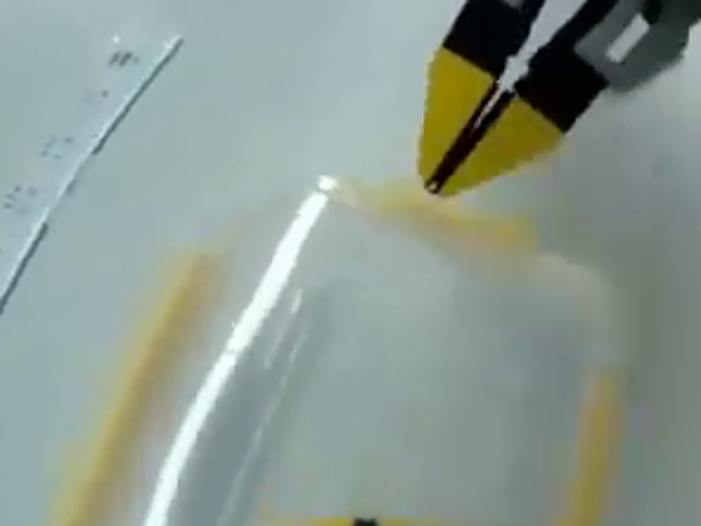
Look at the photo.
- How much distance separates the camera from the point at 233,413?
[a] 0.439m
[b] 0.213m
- [b]
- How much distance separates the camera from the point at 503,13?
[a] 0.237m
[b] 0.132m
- [b]
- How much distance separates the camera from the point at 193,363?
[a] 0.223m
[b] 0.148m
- [a]
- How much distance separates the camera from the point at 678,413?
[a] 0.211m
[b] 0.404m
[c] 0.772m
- [a]
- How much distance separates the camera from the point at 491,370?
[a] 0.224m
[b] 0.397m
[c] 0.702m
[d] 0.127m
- [a]
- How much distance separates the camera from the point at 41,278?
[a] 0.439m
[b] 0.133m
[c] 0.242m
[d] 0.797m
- [c]
